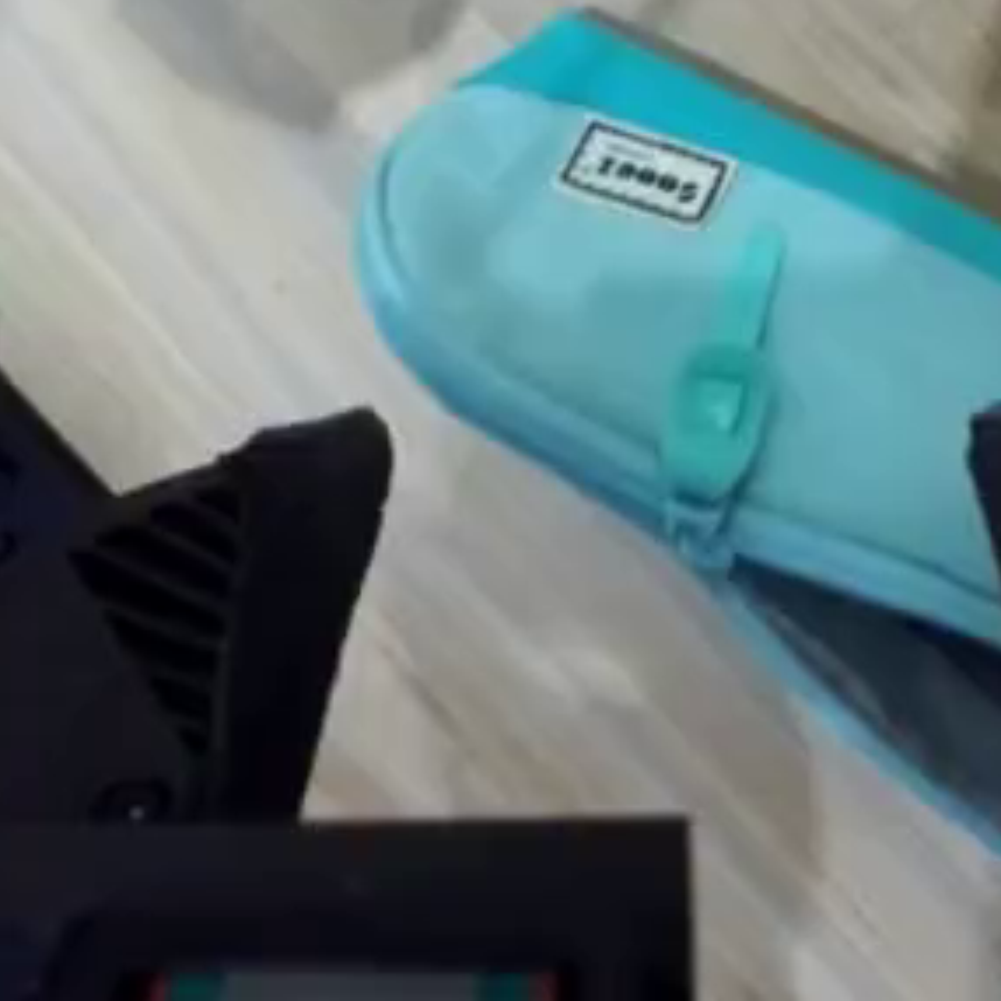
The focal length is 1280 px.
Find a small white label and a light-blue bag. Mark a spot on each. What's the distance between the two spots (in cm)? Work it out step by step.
Small white label: pixel (635, 173), depth: about 27.0 cm
Light-blue bag: pixel (729, 320), depth: about 24.8 cm
Difference in the image plane: about 3.7 cm
Depth difference = 27.0 - 24.8 = 2.2 cm
Total distance = sqrt(difference in the image plane^2 + depth difference^2) = sqrt(3.7^2 + 2.2^2) = 4.3 cm
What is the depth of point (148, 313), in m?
0.371
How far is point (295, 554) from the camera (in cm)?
17.9
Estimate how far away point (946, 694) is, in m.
0.258
